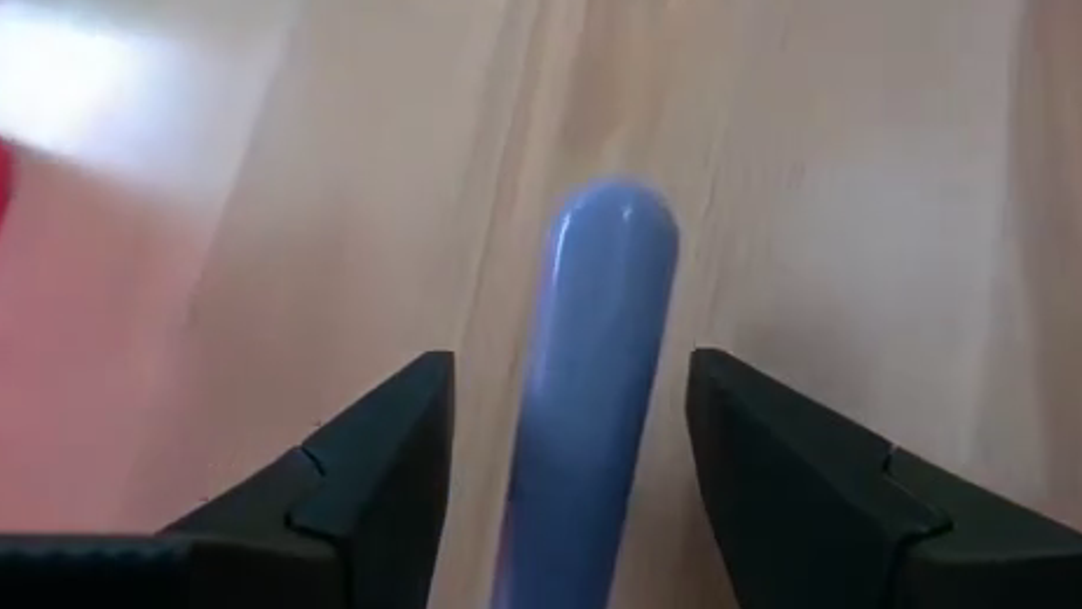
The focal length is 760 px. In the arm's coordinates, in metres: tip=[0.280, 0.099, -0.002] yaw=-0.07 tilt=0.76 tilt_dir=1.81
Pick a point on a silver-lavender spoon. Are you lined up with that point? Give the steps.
Silver-lavender spoon: pixel (584, 389)
Spot straight below the gripper: (583, 387)
Error right in the picture: about 0.003 m
Error up in the picture: about -0.003 m
Picture right, in the arm's axes = (cos(yaw), sin(yaw)) = (cos(-0.07), sin(-0.07)) = (0.998, -0.070)
Picture up, in the arm's axes = (-sin(yaw), cos(yaw)) = (0.070, 0.998)
Move = error right * picture right + error up * picture up = 0.003 * (0.998, -0.070) + (-0.003) * (0.070, 0.998) = (0.003, -0.003) m
New position = tip + move = (0.280, 0.099) + (0.003, -0.003) = (0.283, 0.096) m
Distance to move = sqrt(0.003^2 + (-0.003)^2) = 0.004 m
Lined up (within 0.02 m)? 0.004 < 0.02, so yes
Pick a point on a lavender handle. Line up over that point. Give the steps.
Lavender handle: pixel (607, 235)
Spot straight below the gripper: (583, 387)
Error right in the picture: about 0.008 m
Error up in the picture: about 0.017 m
Picture right, in the arm's axes = (cos(yaw), sin(yaw)) = (cos(-0.07), sin(-0.07)) = (0.998, -0.070)
Picture up, in the arm's axes = (-sin(yaw), cos(yaw)) = (0.070, 0.998)
Move = error right * picture right + error up * picture up = 0.008 * (0.998, -0.070) + 0.017 * (0.070, 0.998) = (0.009, 0.016) m
New position = tip + move = (0.280, 0.099) + (0.009, 0.016) = (0.289, 0.115) m
Distance to move = sqrt(0.009^2 + 0.016^2) = 0.018 m
Lined up already (within 0.02 m)? 0.018 < 0.02, so yes
